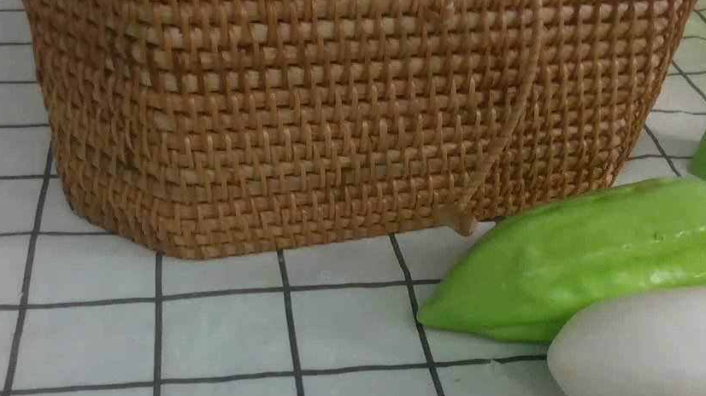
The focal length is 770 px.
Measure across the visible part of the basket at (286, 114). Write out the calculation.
Real size ≈ 24.1 cm
Opposite edges: (49, 121), (643, 121)
Size in pixels = 643 − 49 = 594 px
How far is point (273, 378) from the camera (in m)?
0.276
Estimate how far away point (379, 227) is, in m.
0.323
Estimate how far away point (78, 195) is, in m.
0.320
